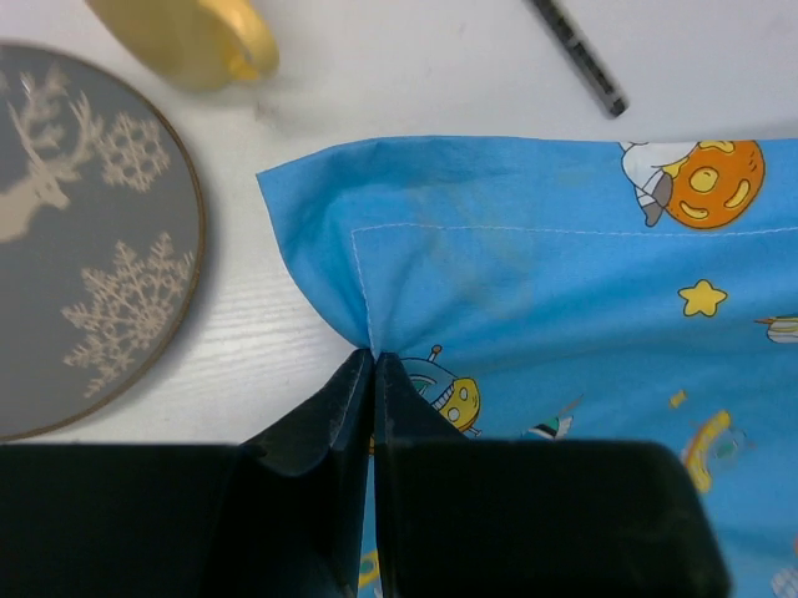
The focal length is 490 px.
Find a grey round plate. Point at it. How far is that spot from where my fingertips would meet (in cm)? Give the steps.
Where the fingertips would meet: pixel (376, 362), depth ≈ 14.9 cm
Grey round plate: pixel (75, 249), depth ≈ 26.7 cm
Forward = object depth − fingertip depth = 26.7 − 14.9 = 11.8 cm
Right of the fingertips ≈ -17.1 cm
Down from the fingertips ≈ -4.8 cm
Distance = √(forward² + right² + down²) = √(11.8² + (-17.1)² + (-4.8)²) = 21.3 cm
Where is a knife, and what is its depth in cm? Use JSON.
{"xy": [576, 56], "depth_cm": 31.8}
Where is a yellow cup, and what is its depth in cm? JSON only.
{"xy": [201, 37], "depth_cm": 23.2}
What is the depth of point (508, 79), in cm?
31.8
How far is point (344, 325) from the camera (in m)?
0.148
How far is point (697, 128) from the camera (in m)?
0.331
